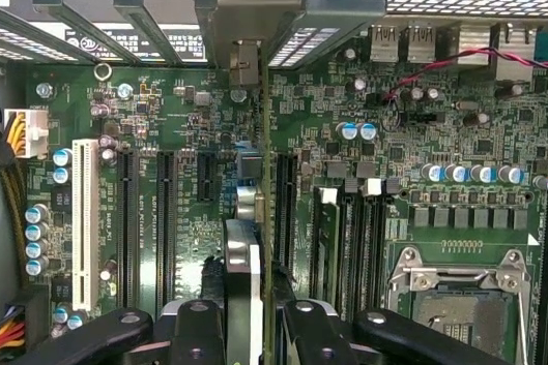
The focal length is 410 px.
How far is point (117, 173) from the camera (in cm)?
21.0
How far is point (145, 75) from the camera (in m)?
0.21
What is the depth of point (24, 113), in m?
0.19
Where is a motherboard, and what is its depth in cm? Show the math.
Location: (407, 195)
Edge pixels: (29, 172), (546, 209)
Apparent size = √((546 - 29)² + (209 - 172)²) = 518 px
Actual size ≈ 27.1 cm
Distance from the camera = focal length · actual size / apparent size = 410 · 27.1 / 518 = 21.4 cm
